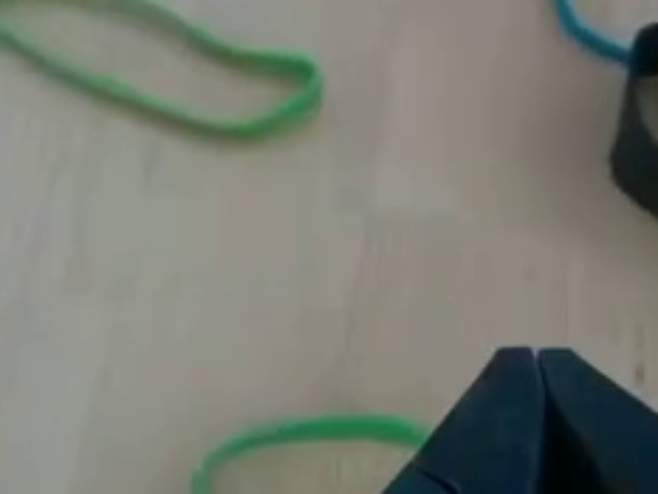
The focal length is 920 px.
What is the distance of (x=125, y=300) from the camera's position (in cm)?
18.7

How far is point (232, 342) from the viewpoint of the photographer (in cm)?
18.4

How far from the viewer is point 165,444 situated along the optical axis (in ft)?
0.582

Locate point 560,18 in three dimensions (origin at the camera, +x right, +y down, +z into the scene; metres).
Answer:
(0.054, -0.054, 0.209)

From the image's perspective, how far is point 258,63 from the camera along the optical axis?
20.4 centimetres

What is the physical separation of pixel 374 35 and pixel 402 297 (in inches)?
2.44

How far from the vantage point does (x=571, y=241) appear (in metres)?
0.191

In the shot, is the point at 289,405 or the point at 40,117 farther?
the point at 40,117

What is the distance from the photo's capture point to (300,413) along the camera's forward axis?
179 millimetres

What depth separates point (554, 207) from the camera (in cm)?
19.3

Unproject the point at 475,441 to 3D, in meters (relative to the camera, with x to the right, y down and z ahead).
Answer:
(0.013, 0.017, 0.078)

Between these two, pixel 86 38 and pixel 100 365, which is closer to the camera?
pixel 100 365

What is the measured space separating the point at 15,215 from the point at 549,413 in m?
0.139

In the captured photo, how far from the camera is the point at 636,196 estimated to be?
192mm

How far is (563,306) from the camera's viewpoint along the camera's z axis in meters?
0.186

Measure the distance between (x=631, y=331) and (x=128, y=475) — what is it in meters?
0.103

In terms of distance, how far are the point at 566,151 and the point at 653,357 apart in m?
0.049

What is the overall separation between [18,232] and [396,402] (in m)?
0.084

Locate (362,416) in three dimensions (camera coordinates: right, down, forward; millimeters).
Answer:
(7, 33, 179)

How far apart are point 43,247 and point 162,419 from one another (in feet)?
0.142
